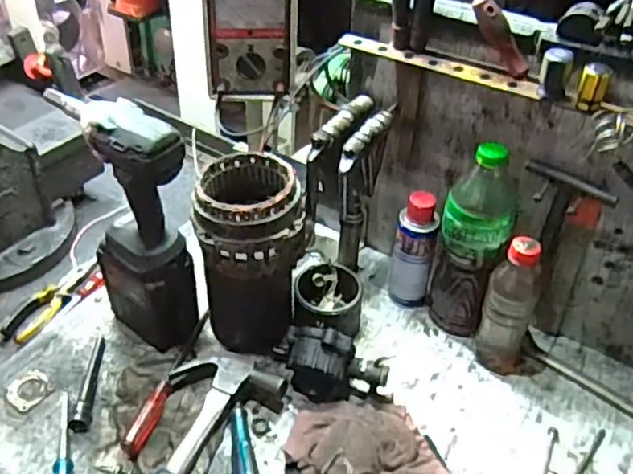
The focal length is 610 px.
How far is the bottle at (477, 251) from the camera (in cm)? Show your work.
Edges: (499, 143), (445, 331)
Real span across the view ≈ 24.0 cm
Span in pixels = √((499 − 445)² + (331 − 143)²) = 196 px
Distance from the camera = focal length × real span / span in pixels = 610 × 24.0 / 196 = 74.7 cm
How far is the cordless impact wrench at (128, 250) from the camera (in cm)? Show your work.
Edges: (104, 100), (183, 345)
Real span across the view ≈ 32.3 cm
Span in pixels = √((183 − 104)² + (345 − 100)²) = 257 px
Distance from the camera = focal length × real span / span in pixels = 610 × 32.3 / 257 = 76.7 cm
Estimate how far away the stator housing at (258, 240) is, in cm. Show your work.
Edges: (231, 154), (268, 353)
Real span across the view ≈ 25.6 cm
Span in pixels = √((268 − 231)² + (353 − 154)²) = 202 px
Distance from the camera = focal length × real span / span in pixels = 610 × 25.6 / 202 = 77.3 cm
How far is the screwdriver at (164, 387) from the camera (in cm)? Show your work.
Edges: (210, 315), (125, 453)
Real span across the view ≈ 20.0 cm
Span in pixels = √((210 − 125)² + (453 − 315)²) = 162 px
Distance from the camera = focal length × real span / span in pixels = 610 × 20.0 / 162 = 75.3 cm
